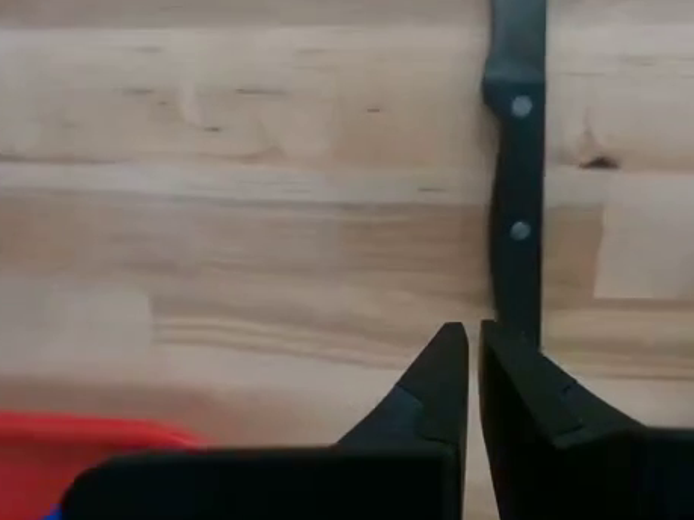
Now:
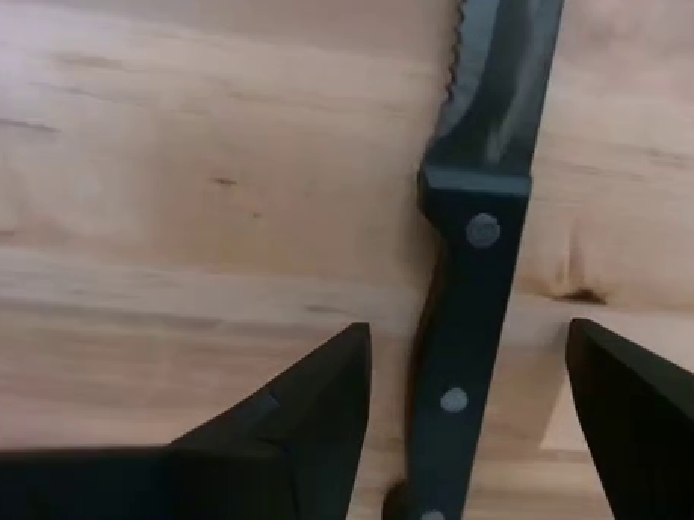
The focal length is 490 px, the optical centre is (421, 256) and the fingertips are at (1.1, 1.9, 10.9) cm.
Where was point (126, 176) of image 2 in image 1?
[322, 114]
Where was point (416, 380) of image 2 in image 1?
[493, 229]
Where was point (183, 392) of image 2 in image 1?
[349, 259]
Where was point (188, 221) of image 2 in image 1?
[353, 138]
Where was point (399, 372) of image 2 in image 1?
[482, 234]
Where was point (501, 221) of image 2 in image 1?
[531, 98]
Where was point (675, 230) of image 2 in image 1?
[655, 108]
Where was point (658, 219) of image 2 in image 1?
[641, 102]
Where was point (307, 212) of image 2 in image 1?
[420, 123]
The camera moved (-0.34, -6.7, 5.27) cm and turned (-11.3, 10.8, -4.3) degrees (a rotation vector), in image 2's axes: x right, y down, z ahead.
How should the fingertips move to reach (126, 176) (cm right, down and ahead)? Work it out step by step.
Match in image 1: (322, 114)
Lens distortion: small
Corrected for the turn = (322, 114) rotated by (11.3, -10.8, 4.3) degrees = (224, -24)
Shift in y = -24 - 176 = -200 px
Pixels from centre = -24 - 256 = -280 px
Depth = (focal length * move down - pixels from centre * move ahead) / shift = (490 * (-6.7) - (-280) * 5.27) / (-200) = (-3283 - (-1475.6)) / (-200) = -1807.4 / (-200) = 9.0 cm
Right of the camera = (x - centre x) * depth / focal length = (126 - 421) * 9.0 / 490 = -5.4 cm
Down from the camera = (y - centre y) * depth / focal length = (176 - 256) * 9.0 / 490 = -1.5 cm
Offset = (right, down, depth) - fingertips = (-5.4, -1.5, 9.0) - (1.1, 1.9, 10.9) = (-6.5, -3.4, -1.9) cm
Between the fingers? no
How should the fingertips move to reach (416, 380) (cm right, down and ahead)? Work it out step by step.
Match in image 1: (493, 229)
Lens distortion: small
Corrected for the turn = (493, 229) rotated by (11.3, -10.8, 4.3) degrees = (406, 132)
Shift in y = 132 - 380 = -248 px
Pixels from centre = 132 - 256 = -124 px
Depth = (focal length * move down - pixels from centre * move ahead) / shift = (490 * (-6.7) - (-124) * 5.27) / (-248) = (-3283 - (-653.48)) / (-248) = -2629.52 / (-248) = 10.6 cm
Right of the camera = (x - centre x) * depth / focal length = (416 - 421) * 10.6 / 490 = -0.1 cm
Down from the camera = (y - centre y) * depth / focal length = (380 - 256) * 10.6 / 490 = 2.7 cm
Offset = (right, down, depth) - fingertips = (-0.1, 2.7, 10.6) - (1.1, 1.9, 10.9) = (-1.2, 0.8, -0.3) cm
Between the fingers? yes
